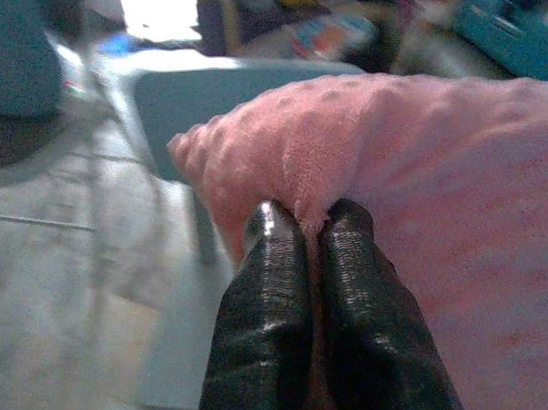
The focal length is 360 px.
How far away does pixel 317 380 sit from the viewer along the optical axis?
68mm

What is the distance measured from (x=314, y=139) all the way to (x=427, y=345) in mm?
57

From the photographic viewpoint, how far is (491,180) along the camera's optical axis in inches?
4.06

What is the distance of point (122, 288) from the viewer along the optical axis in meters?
1.040

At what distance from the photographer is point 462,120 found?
108 mm

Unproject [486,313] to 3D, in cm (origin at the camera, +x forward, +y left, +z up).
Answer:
(9.0, -5.3, -2.7)

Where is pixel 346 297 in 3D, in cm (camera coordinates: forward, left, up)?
(6.2, -1.2, -1.6)

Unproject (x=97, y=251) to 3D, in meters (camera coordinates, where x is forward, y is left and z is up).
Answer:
(1.015, 0.488, -0.128)

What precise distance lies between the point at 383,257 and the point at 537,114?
83 millimetres

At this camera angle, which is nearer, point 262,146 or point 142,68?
point 262,146

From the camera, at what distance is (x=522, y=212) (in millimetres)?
99

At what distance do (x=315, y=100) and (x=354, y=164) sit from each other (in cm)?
3.0

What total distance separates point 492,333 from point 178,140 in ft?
0.507

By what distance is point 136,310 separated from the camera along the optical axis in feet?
3.243

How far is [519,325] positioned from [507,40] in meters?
1.091

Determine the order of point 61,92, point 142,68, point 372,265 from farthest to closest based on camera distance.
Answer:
point 61,92, point 142,68, point 372,265

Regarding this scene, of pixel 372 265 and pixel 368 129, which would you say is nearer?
pixel 372 265

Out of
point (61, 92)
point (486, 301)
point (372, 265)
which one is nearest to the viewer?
point (372, 265)

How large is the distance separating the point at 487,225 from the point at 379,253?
48mm

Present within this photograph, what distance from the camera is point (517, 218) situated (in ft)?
0.323

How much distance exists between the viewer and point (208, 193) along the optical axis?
5.24 inches

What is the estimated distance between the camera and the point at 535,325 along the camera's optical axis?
0.089 meters

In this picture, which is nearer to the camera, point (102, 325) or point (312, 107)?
point (312, 107)
